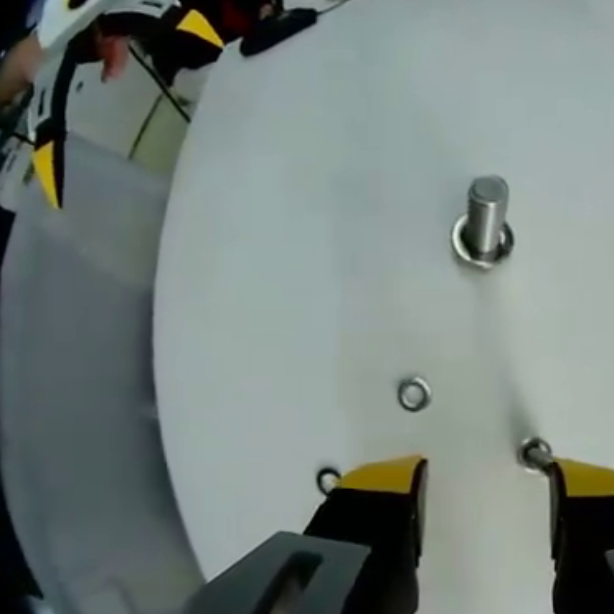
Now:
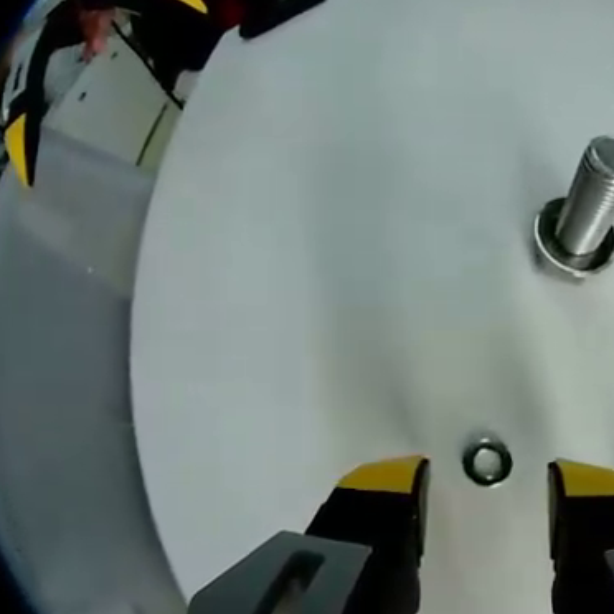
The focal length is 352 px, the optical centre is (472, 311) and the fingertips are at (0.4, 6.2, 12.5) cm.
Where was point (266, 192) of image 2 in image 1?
[265, 201]
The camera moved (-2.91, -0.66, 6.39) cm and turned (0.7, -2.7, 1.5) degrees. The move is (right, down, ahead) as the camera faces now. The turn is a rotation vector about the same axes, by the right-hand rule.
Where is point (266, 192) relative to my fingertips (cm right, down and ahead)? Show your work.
Match in image 1: (265, 201)
Lens distortion: noticeable, but triangulation still works here
Without the rotation = (265, 201) rotated by (-0.7, 2.7, -1.5) degrees = (285, 214)
Shift in y = 214 - 192 = 22 px
Pixels from centre = 214 - 311 = -97 px
Depth = (focal length * move down - pixels from centre * move ahead) / shift = (352 * (-0.66) - (-97) * 6.39) / 22 = (-232.32 - (-619.83)) / 22 = 387.51 / 22 = 17.6 cm
Right of the camera ≈ -12.4 cm
Down from the camera ≈ -7.2 cm
From the fingertips = (right, down, depth) - fingertips = (-12.4, -7.2, 17.6) - (0.4, 6.2, 12.5) = (-12.8, -13.4, 5.1) cm
If I closed now, would that point be between the fingertips? no
